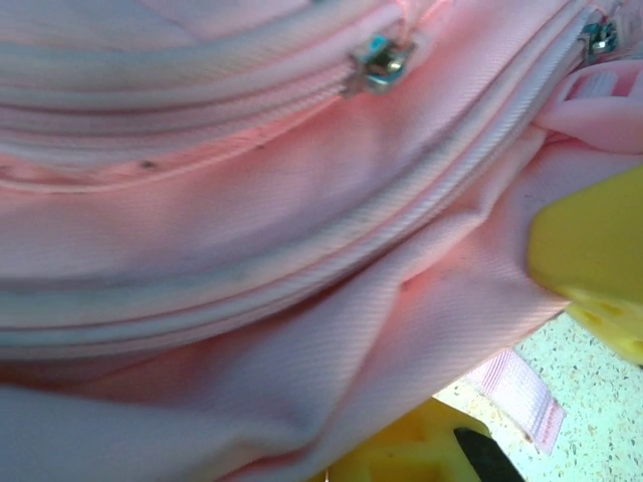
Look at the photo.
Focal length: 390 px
the point at (605,223) observed depth (centimetres) = 7
depth at the point at (573,400) (centimetres) = 22
the point at (621,204) depth (from camera) (centimetres) = 6
